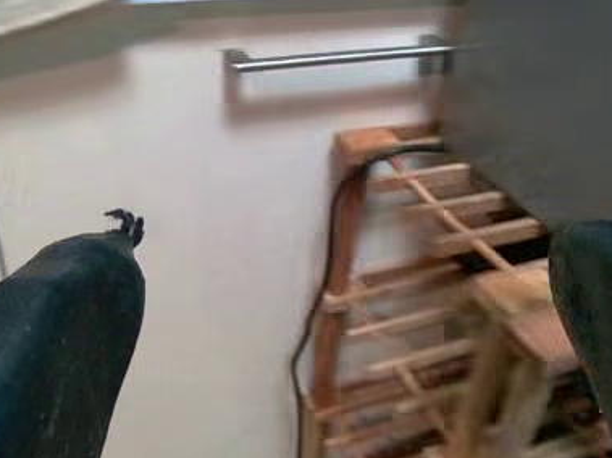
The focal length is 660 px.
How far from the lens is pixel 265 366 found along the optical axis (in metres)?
0.758

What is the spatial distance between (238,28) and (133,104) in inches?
3.91

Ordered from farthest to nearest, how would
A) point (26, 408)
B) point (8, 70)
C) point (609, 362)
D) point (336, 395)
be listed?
1. point (336, 395)
2. point (8, 70)
3. point (609, 362)
4. point (26, 408)

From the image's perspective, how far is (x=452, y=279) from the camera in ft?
2.422

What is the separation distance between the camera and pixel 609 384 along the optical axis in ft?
0.291

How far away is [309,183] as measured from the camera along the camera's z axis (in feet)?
2.023

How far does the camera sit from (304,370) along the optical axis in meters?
0.776

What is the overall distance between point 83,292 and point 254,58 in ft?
1.489

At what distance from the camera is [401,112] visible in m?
0.609

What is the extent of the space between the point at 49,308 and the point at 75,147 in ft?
1.510

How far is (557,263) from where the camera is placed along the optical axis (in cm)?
10.2

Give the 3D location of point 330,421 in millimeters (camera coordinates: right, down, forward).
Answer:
(29, 228, 801)

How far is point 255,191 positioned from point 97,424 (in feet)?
1.691

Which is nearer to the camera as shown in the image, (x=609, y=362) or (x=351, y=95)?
(x=609, y=362)

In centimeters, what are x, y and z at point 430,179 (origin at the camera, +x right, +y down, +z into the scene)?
(10.6, -4.2, 56.4)

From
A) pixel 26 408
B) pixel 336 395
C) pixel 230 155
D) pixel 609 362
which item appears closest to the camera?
pixel 26 408

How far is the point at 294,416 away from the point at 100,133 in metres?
0.478

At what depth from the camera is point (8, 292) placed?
0.074 metres

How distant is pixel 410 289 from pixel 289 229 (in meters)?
0.162

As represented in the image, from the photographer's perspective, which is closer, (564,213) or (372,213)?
(564,213)

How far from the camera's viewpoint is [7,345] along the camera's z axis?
6.5 cm

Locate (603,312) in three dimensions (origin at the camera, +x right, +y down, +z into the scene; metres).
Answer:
(0.039, 0.011, 0.089)

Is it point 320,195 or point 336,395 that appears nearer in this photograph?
point 320,195
